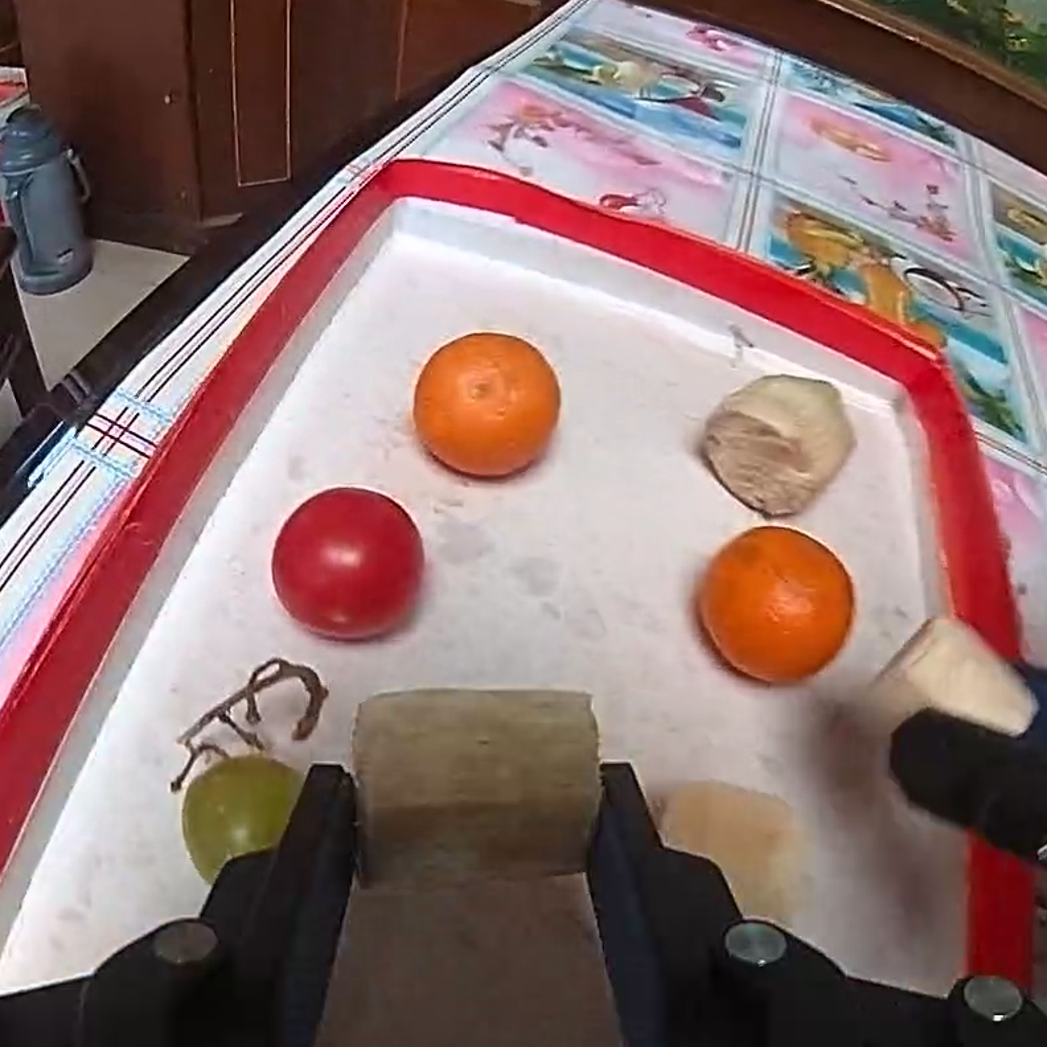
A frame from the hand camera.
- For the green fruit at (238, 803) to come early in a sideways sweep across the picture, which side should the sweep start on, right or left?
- Left
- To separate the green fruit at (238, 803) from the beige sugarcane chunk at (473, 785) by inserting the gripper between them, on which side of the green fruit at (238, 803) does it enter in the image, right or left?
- Right
